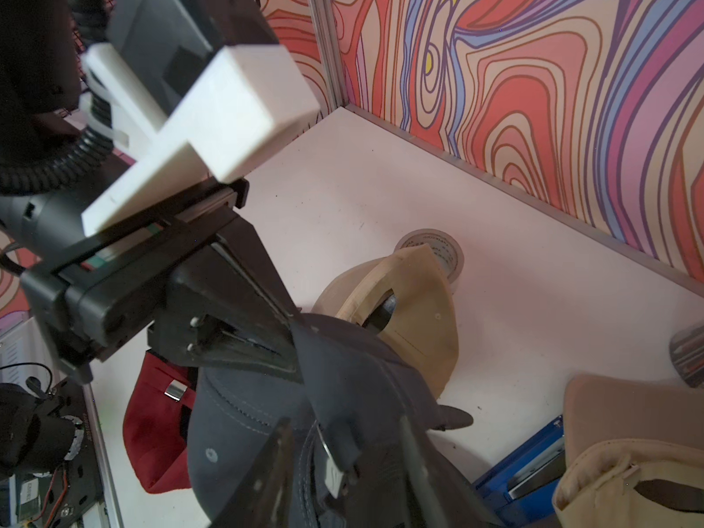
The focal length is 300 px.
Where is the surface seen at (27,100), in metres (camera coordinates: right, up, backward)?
(-0.133, 0.062, -0.119)

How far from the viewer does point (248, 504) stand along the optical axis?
0.060 m

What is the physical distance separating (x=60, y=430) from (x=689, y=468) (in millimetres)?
703

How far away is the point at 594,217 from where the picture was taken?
1.524ft

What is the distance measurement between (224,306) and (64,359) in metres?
0.067

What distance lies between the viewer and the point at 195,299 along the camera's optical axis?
0.390ft

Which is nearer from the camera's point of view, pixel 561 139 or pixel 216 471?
pixel 216 471

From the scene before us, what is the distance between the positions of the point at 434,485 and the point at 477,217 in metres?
0.492

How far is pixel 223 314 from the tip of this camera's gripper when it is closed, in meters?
0.068

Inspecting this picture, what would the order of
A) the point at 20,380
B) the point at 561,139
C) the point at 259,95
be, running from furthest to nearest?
the point at 20,380, the point at 561,139, the point at 259,95

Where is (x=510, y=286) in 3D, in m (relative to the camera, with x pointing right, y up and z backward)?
(0.230, -0.030, -0.432)

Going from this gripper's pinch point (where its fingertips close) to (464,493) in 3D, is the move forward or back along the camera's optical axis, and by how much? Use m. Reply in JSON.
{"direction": "back", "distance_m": 0.029}

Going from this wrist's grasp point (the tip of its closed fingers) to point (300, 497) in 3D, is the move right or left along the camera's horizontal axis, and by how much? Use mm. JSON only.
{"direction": "left", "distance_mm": 24}

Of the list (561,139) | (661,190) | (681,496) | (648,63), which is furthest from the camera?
(561,139)

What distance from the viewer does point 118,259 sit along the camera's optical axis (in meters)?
0.105

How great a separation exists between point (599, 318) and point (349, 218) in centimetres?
39.4

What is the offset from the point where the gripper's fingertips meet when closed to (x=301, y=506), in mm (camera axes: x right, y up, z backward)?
(-24, -59, -48)

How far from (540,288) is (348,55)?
59.8cm

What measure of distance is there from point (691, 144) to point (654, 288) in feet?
0.547

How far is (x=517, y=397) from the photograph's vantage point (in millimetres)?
357

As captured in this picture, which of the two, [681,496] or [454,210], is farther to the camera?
[454,210]

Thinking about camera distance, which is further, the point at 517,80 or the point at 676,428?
the point at 517,80

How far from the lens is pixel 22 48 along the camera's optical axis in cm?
10.9

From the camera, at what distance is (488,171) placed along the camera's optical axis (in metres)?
0.564

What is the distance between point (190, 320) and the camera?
0.423ft

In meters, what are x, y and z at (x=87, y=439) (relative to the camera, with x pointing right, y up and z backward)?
(-0.376, -0.233, -0.416)

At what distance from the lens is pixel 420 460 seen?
0.075 metres
